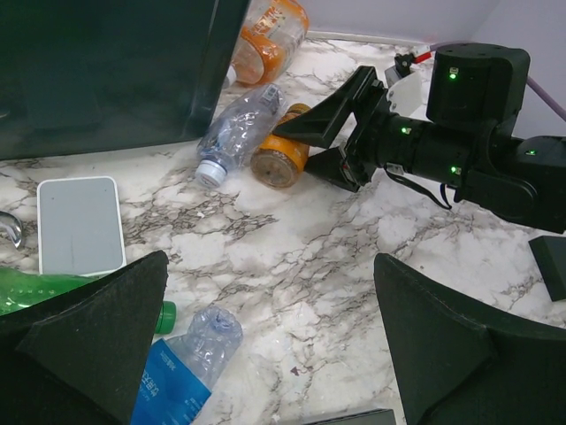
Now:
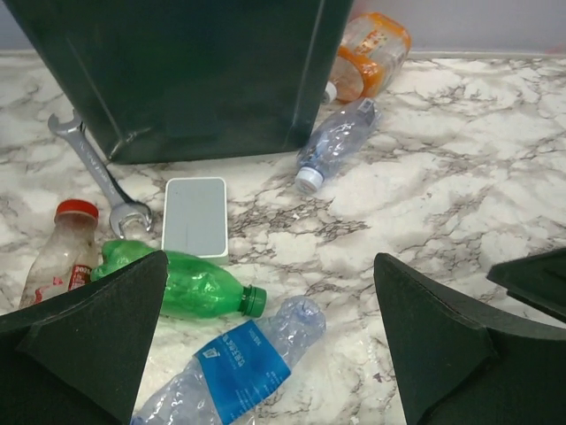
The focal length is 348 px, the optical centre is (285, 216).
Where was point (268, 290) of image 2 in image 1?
[177, 301]
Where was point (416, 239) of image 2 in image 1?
[322, 229]
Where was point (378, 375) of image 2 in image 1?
[294, 369]
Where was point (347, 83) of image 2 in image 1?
[245, 63]
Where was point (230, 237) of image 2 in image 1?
[127, 245]
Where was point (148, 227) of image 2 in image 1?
[17, 243]
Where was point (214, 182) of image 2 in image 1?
[101, 183]
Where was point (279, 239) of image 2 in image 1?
[184, 241]
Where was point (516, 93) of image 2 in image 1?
hidden
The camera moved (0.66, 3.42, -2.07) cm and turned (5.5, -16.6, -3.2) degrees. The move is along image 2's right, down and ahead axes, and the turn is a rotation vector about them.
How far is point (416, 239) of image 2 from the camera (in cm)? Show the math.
Same point in image 1: (322, 229)
Lens distortion: small
Without the rotation = (322, 229) rotated by (-5.5, 16.6, 3.2) degrees = (429, 270)
Disparity in y = 270 - 239 = 31 px
Pixels from centre = 270 - 216 = 54 px
Depth = (focal length * move down - pixels from centre * move ahead) / disparity = (348 * 3.42 - 54 * (-2.07)) / 31 = (1190.16 - (-111.78)) / 31 = 1301.94 / 31 = 42.0 cm
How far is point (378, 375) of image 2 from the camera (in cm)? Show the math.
Same point in image 1: (294, 369)
Lens distortion: small
Without the rotation = (294, 369) rotated by (-5.5, 16.6, 3.2) degrees = (391, 423)
Disparity in y = 423 - 375 = 48 px
Pixels from centre = 423 - 216 = 207 px
Depth = (focal length * move down - pixels from centre * move ahead) / disparity = (348 * 3.42 - 207 * (-2.07)) / 48 = (1190.16 - (-428.49)) / 48 = 1618.65 / 48 = 33.7 cm
